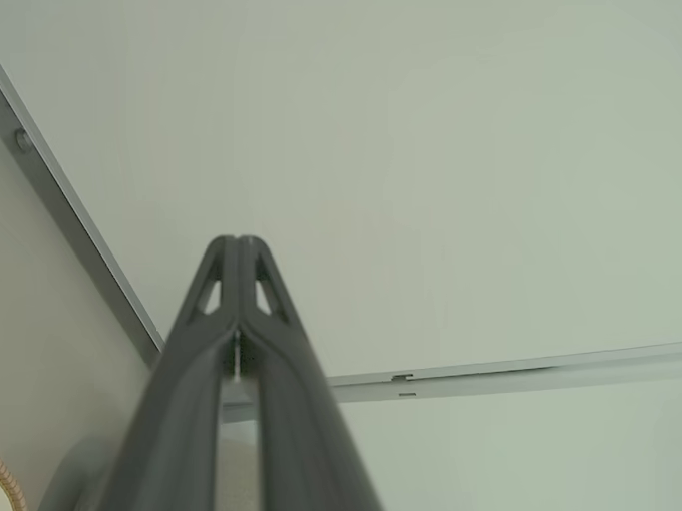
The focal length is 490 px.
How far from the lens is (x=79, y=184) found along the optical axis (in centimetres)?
63.9

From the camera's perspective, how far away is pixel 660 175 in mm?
656

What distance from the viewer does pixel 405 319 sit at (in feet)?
2.664

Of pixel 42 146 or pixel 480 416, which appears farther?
pixel 480 416

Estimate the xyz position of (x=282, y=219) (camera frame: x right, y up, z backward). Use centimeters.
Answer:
(-8.0, 5.0, -68.8)

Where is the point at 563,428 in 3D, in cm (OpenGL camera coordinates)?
(38.4, -30.4, -97.8)

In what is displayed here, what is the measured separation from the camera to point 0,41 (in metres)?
0.509

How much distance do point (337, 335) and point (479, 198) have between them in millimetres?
315

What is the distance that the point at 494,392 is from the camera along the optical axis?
36.32 inches

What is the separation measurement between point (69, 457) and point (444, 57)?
0.727 m

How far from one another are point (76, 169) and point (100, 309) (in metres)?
0.278

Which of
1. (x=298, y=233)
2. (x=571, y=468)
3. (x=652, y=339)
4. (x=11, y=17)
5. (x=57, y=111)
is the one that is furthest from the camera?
(x=571, y=468)

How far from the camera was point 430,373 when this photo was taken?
2.941ft

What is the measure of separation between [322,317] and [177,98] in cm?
41.5

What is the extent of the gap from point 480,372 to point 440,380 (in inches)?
2.58

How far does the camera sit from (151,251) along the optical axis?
71.9cm

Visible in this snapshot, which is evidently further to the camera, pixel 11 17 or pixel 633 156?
pixel 633 156

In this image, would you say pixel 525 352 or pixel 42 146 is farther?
pixel 525 352

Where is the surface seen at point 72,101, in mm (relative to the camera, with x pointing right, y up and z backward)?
(-340, 200, -563)

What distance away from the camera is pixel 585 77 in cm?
57.7

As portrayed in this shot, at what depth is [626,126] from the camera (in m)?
0.615

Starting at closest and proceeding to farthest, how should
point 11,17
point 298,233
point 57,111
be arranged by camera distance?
point 11,17, point 57,111, point 298,233

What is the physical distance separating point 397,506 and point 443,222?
0.751 metres
